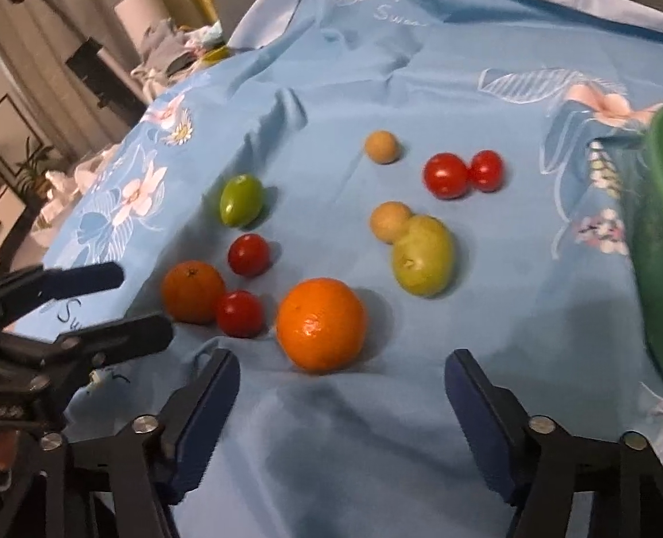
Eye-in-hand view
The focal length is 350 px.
Of the bright orange near (320, 323) and the white roll near (143, 11), the camera is closer to the bright orange.
Looking through the camera, pixel (346, 119) is about 31.4 centimetres away.
Pixel (468, 424) has a depth from the camera of 8.9 centimetres.
Looking through the camera, pixel (580, 195) is about 17.3 centimetres away.
For pixel (247, 49) versus pixel (98, 112), closer to the camera is pixel (247, 49).
